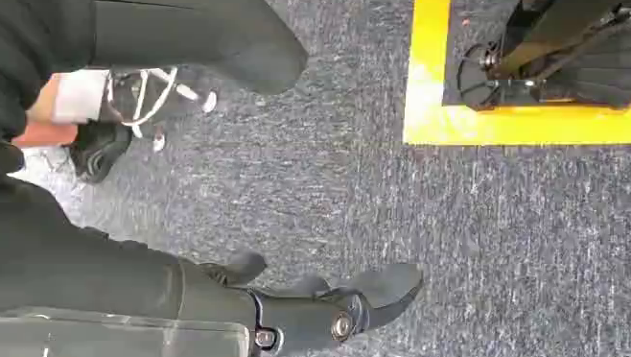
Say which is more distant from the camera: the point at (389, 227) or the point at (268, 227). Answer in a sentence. For the point at (389, 227) versus the point at (268, 227), the deeper object is the point at (268, 227).
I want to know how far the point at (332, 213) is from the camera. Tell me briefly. The depth of the point at (332, 213) is 73.4 cm.
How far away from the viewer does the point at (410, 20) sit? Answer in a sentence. In this image, the depth of the point at (410, 20) is roughly 67.5 cm.
